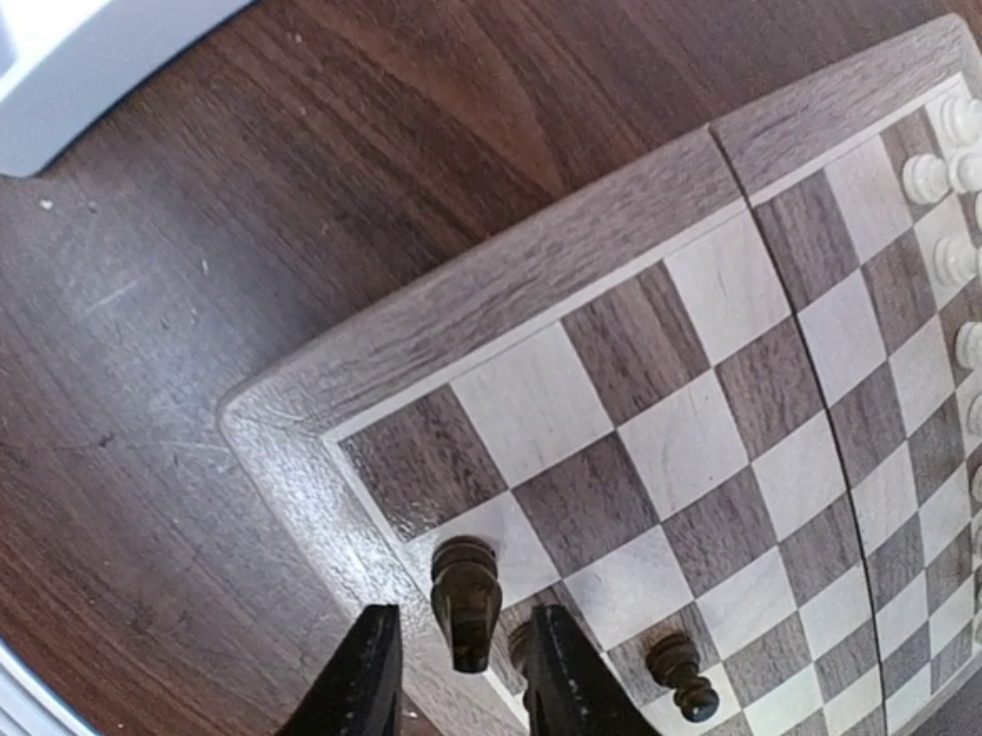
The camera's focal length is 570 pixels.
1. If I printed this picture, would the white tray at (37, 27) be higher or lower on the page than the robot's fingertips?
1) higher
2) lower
1)
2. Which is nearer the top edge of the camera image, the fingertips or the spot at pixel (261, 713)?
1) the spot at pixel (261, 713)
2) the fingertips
2)
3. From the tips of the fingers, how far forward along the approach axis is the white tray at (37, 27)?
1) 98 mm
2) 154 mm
1)
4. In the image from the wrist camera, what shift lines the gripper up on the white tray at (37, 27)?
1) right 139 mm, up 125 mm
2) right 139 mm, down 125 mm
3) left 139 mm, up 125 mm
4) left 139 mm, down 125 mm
3)
